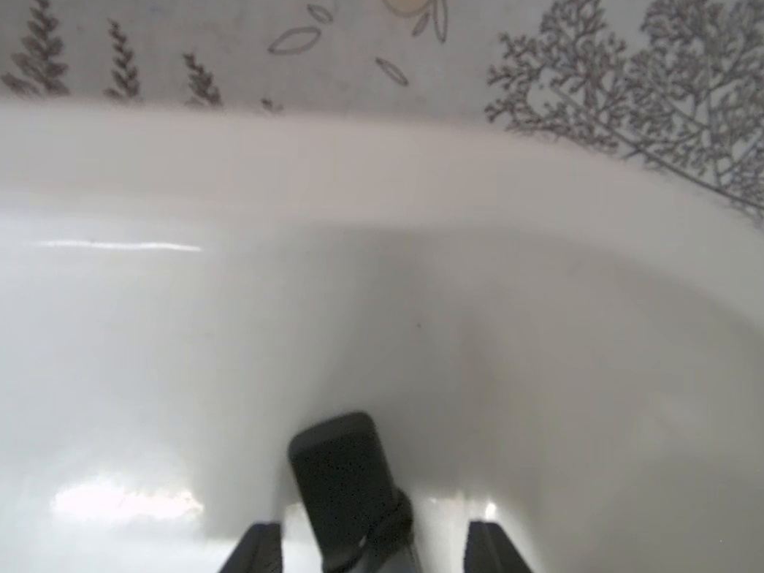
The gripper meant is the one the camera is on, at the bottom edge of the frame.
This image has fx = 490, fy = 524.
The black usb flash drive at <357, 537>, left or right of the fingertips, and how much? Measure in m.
0.004 m left.
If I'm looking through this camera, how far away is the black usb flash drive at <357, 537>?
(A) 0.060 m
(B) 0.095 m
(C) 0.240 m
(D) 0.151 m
(B) 0.095 m
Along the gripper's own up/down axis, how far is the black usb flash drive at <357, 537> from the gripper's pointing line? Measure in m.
0.002 m up.
